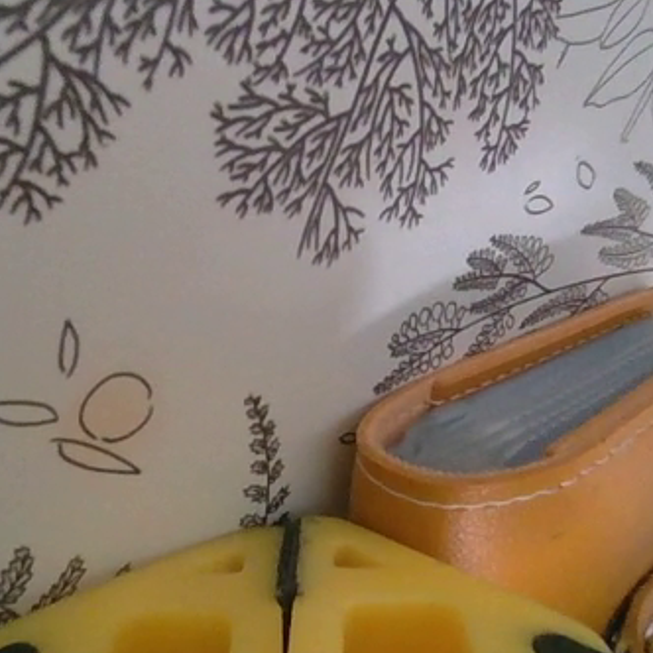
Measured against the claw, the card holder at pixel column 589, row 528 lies right.
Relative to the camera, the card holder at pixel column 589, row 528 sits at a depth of 3.5 inches.
